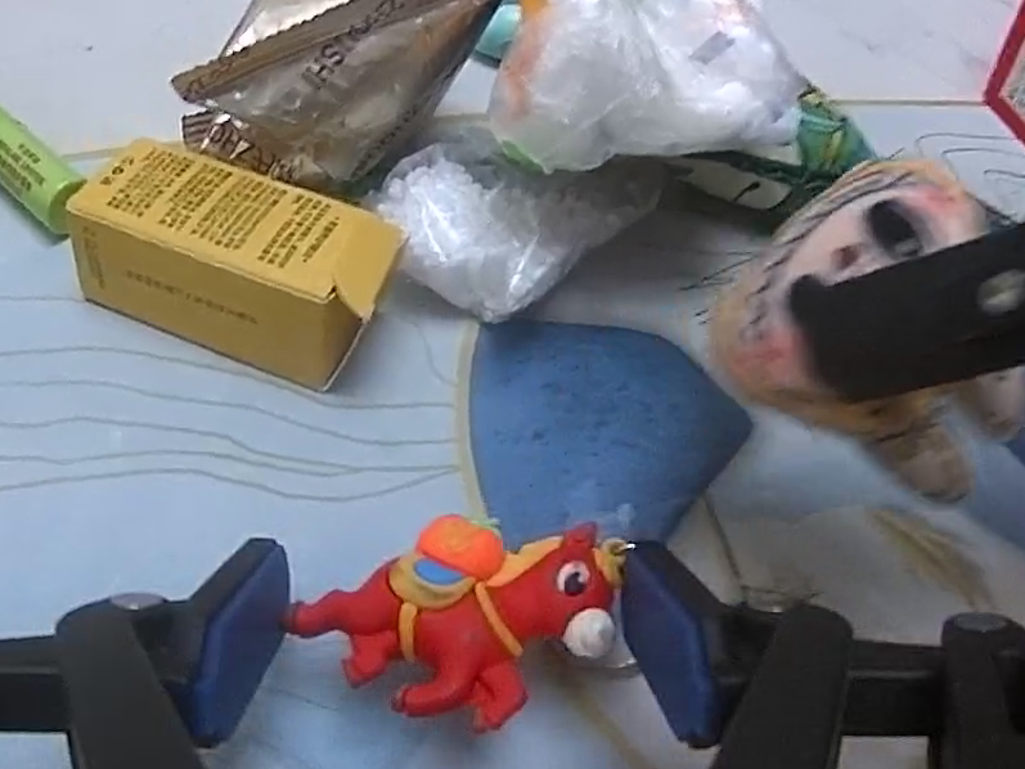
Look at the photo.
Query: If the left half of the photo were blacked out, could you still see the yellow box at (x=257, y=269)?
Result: no
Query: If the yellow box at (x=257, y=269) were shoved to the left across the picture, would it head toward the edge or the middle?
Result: the edge
